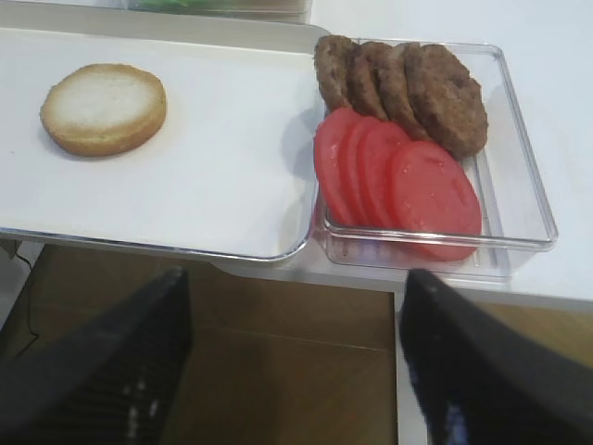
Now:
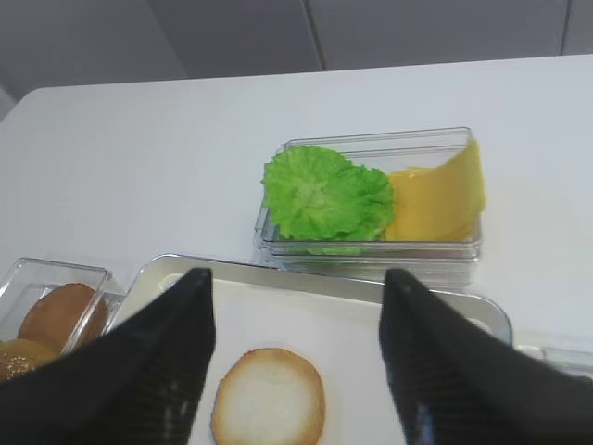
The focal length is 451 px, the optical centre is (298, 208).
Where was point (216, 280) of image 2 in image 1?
[49, 32]
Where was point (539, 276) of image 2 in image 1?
[360, 30]
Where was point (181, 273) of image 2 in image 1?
[6, 29]
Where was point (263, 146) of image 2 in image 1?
out of view
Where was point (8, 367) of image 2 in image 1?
out of view
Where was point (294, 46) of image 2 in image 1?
out of view
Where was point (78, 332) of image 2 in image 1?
out of view
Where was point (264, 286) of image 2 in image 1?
[105, 35]
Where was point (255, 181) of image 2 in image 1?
out of view
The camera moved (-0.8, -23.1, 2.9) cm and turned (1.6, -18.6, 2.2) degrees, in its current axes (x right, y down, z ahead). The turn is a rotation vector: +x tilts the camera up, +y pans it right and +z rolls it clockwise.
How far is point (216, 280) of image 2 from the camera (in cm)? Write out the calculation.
In image 1: (49, 32)
Lens distortion: small
Without the rotation = (49, 32) rotated by (-1.6, 18.6, -2.2) degrees = (212, 71)
Shift in y = 71 - 280 = -209 px
Pixels from centre = 71 - 208 = -137 px
Depth = (focal length * move down - pixels from centre * move ahead) / shift = (451 * (-23.1) - (-137) * 2.9) / (-209) = (-10418.1 - (-397.3)) / (-209) = -10020.8 / (-209) = 47.9 cm
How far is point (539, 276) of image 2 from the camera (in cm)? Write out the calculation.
In image 1: (360, 30)
Lens distortion: small
Without the rotation = (360, 30) rotated by (-1.6, 18.6, -2.2) degrees = (513, 22)
Shift in y = 22 - 276 = -254 px
Pixels from centre = 22 - 208 = -186 px
Depth = (focal length * move down - pixels from centre * move ahead) / shift = (451 * (-23.1) - (-186) * 2.9) / (-254) = (-10418.1 - (-539.4)) / (-254) = -9878.7 / (-254) = 38.9 cm
